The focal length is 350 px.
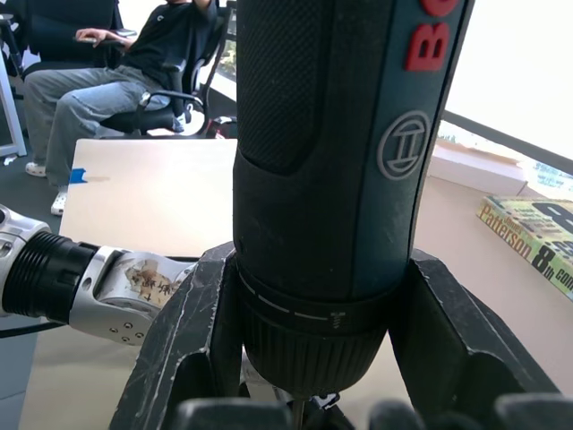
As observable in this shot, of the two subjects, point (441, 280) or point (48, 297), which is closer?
point (441, 280)

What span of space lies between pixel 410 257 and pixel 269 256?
3.3 cm

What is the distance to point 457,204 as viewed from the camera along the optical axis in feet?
1.876

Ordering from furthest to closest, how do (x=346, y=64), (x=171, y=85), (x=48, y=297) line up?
(x=171, y=85), (x=48, y=297), (x=346, y=64)

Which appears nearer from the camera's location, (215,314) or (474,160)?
(215,314)

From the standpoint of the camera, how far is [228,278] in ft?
0.245

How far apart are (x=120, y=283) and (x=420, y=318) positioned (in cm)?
21.1

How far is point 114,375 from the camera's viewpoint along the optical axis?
25.5 cm

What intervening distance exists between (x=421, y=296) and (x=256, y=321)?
0.035 meters

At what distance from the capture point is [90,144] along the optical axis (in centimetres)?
56.6

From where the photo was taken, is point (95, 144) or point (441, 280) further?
point (95, 144)

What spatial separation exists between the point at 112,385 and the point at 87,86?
68.96 inches

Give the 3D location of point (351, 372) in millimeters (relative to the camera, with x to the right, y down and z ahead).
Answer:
(16, 36, 82)

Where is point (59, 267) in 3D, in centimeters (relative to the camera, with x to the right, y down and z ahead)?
(-14.5, 3.3, 22.5)

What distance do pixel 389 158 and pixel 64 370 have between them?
11.46 inches

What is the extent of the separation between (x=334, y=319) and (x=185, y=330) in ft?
0.093

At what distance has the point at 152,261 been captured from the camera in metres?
0.248

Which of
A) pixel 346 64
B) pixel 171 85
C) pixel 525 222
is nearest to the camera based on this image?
pixel 346 64

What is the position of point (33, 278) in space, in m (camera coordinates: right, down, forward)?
(-0.157, 0.039, 0.219)

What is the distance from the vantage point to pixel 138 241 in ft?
1.248

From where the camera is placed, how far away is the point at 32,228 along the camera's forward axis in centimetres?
23.4

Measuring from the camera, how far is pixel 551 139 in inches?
31.51

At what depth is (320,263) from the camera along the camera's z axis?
0.063m
